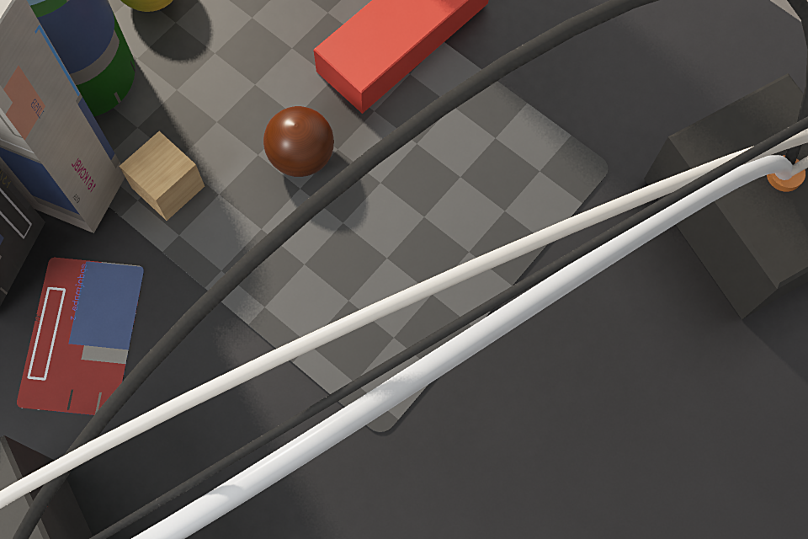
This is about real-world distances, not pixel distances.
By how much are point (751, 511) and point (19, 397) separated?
0.39 metres

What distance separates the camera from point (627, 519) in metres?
0.53

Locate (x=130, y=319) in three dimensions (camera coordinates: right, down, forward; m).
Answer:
(-0.151, 0.028, 0.563)

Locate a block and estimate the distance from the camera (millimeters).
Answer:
(162, 175), 559 millimeters

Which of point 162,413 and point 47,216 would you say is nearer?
point 162,413

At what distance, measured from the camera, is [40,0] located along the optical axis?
49.3cm

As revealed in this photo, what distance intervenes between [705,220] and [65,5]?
1.145 feet

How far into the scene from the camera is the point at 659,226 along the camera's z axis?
1.359ft

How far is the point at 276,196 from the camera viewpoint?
588 millimetres

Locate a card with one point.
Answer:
(80, 335)

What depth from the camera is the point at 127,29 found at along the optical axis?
623mm

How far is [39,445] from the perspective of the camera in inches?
21.27

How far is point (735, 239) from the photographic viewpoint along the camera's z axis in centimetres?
53.1

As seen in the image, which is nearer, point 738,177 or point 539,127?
point 738,177

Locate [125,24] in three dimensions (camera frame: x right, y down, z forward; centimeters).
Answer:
(-17.0, -15.0, 62.4)

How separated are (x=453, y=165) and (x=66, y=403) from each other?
0.25 meters

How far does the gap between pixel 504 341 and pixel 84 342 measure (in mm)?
231

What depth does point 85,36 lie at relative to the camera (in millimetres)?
532

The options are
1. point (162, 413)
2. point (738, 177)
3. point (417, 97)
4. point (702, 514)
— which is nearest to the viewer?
point (162, 413)
